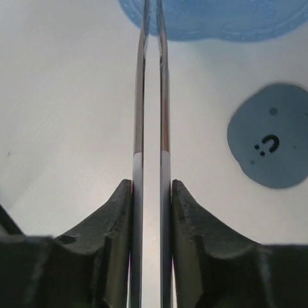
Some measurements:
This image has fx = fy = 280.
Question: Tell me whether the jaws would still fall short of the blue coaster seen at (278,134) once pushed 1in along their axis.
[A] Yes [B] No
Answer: A

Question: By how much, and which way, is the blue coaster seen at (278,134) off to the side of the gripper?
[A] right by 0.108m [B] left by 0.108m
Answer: A

